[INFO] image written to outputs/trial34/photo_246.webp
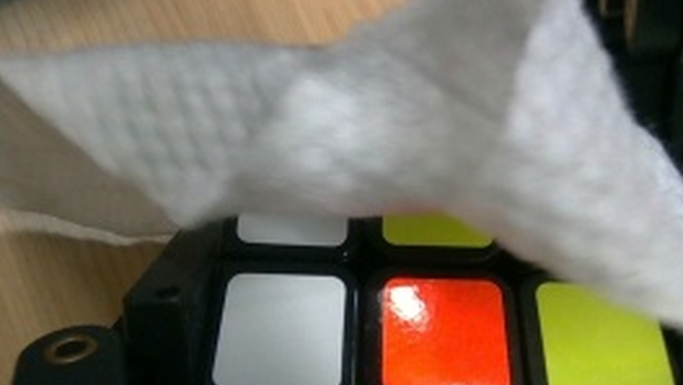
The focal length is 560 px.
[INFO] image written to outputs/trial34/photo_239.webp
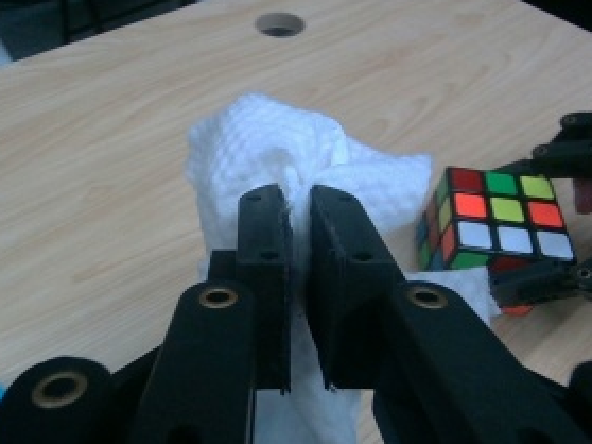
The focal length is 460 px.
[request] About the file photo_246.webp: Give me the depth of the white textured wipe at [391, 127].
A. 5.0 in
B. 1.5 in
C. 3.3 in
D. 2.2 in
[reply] C. 3.3 in
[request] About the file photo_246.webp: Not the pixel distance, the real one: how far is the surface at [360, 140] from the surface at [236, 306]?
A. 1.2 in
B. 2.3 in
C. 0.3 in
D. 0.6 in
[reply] A. 1.2 in
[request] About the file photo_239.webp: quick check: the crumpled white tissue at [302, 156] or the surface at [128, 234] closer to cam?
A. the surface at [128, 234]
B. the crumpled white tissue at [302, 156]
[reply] B. the crumpled white tissue at [302, 156]
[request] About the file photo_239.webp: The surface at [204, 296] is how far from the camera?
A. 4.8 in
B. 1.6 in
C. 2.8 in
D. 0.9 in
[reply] C. 2.8 in
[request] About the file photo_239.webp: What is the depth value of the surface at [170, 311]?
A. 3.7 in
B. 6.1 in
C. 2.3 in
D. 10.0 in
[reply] D. 10.0 in
